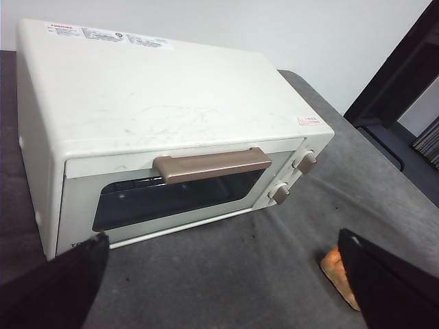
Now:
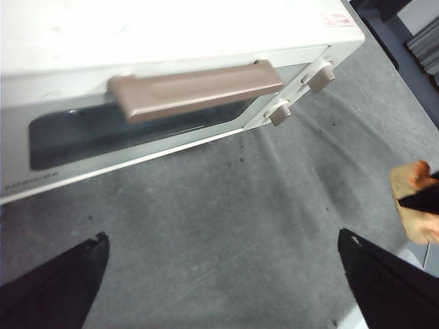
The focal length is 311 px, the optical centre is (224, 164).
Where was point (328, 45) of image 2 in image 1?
[304, 137]
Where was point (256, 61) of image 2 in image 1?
[250, 148]
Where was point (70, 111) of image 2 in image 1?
[128, 182]
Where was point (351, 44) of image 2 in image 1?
[324, 137]
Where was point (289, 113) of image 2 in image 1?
[287, 192]
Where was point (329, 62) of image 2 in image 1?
[311, 151]
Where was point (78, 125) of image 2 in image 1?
[131, 192]
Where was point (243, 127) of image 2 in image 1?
[252, 207]
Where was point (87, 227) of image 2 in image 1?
[124, 287]
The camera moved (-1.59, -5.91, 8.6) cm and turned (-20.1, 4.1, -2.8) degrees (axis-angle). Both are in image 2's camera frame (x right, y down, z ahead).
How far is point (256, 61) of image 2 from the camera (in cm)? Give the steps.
Match in image 1: (250, 148)
Lens distortion: small
With the camera's turn undone = (250, 148) rotated by (20.1, -4.1, 2.8) degrees = (232, 33)
Parallax in y = 33 - 61 = -28 px
Pixels from centre = 33 - 164 = -131 px
Depth = (focal length * move down - pixels from centre * move ahead) / parallax = (311 * (-5.91) - (-131) * 8.6) / (-28) = (-1838.01 - (-1126.6)) / (-28) = -711.41 / (-28) = 25.4 cm
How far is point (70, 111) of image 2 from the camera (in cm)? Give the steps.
Match in image 1: (128, 182)
Lens distortion: small
With the camera's turn undone = (128, 182) rotated by (20.1, -4.1, 2.8) degrees = (100, 63)
Parallax in y = 63 - 111 = -48 px
Pixels from centre = 63 - 164 = -101 px
Depth = (focal length * move down - pixels from centre * move ahead) / parallax = (311 * (-5.91) - (-101) * 8.6) / (-48) = (-1838.01 - (-868.6)) / (-48) = -969.41 / (-48) = 20.2 cm
